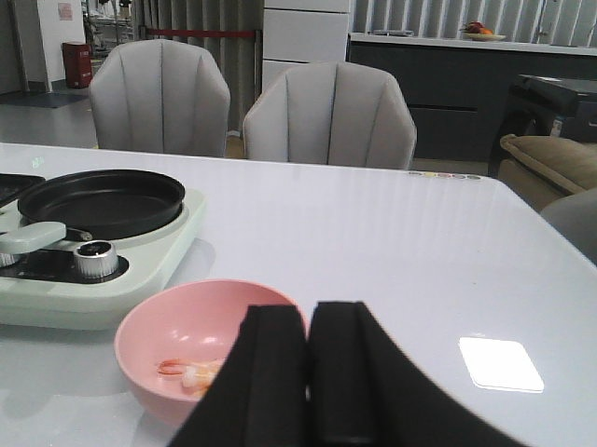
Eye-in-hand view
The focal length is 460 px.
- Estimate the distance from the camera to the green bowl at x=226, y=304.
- This image doesn't seem to have a green bowl in it.
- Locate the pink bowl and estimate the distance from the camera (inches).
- x=178, y=336, 14.4 inches
